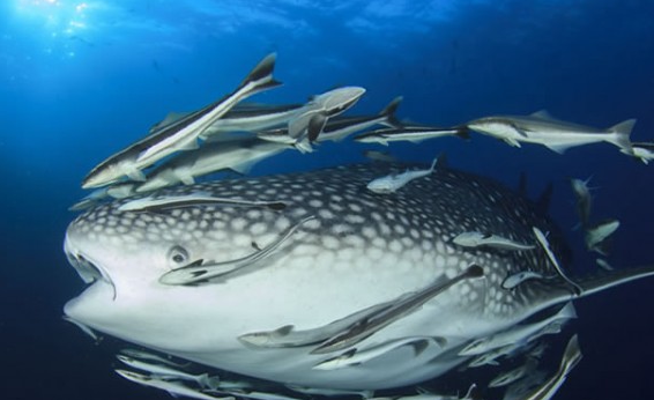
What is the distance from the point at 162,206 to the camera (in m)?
2.68

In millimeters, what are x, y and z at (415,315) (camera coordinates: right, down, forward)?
(555, 727, 3180)

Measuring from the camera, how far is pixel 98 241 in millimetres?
2609

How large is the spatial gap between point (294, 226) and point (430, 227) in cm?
108

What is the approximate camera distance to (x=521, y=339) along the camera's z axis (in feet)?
13.1

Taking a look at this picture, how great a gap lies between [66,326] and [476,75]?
35907 mm

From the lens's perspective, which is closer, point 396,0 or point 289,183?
point 289,183

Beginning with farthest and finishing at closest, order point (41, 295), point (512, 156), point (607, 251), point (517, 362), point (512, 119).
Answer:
point (512, 156), point (41, 295), point (517, 362), point (607, 251), point (512, 119)

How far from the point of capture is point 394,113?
408 cm

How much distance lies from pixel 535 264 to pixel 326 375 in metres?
2.10

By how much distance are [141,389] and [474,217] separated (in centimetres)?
1059

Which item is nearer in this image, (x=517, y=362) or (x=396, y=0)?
(x=517, y=362)

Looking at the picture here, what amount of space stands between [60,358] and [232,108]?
14.0 metres

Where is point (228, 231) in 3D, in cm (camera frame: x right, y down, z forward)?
(-55, 18, 278)

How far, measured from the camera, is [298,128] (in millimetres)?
3111

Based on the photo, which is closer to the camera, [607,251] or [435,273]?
[435,273]

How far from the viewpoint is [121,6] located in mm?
31945

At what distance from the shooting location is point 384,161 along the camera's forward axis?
210 inches

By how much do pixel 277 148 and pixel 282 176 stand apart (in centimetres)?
27

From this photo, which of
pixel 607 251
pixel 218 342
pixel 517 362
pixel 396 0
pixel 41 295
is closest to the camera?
pixel 218 342

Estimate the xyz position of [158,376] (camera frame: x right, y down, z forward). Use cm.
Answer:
(-137, 143, 397)

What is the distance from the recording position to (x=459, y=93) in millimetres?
45315

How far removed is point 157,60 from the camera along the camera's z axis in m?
41.4
